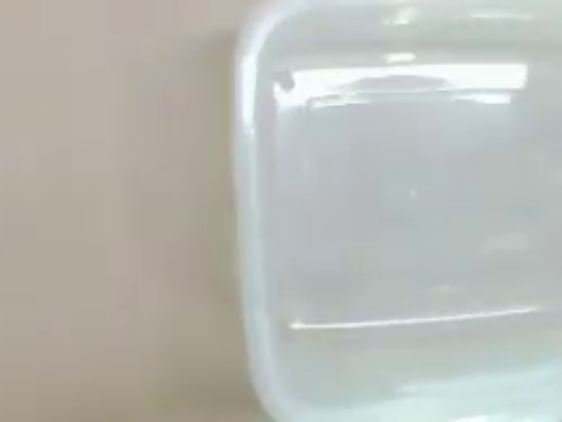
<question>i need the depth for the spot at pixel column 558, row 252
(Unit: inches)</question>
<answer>18.8 in from the camera.</answer>
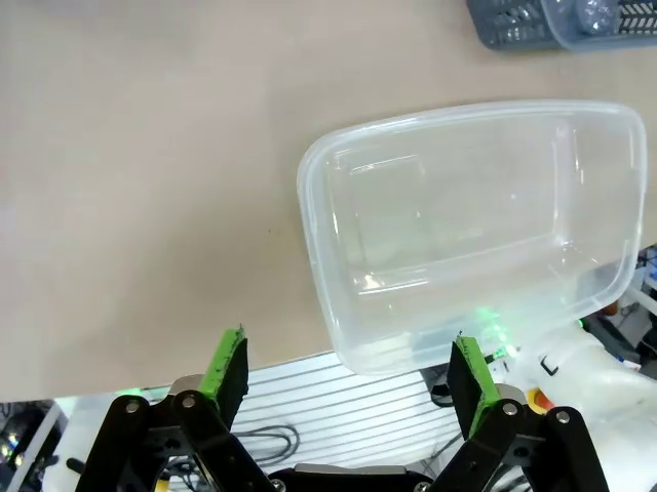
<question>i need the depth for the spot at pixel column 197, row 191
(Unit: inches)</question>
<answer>13.0 in from the camera.</answer>
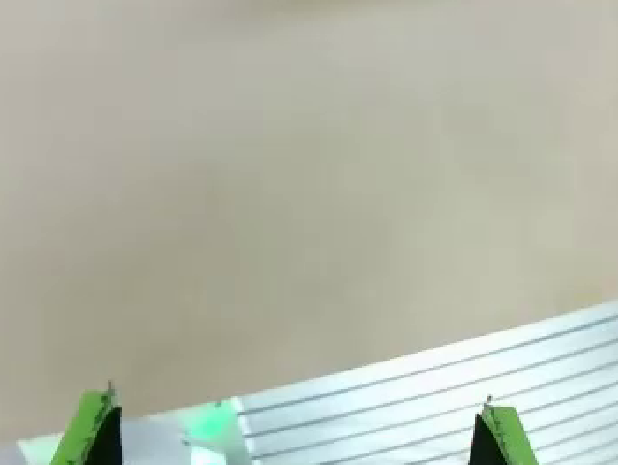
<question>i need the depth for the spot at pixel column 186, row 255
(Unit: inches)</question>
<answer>16.6 in from the camera.</answer>
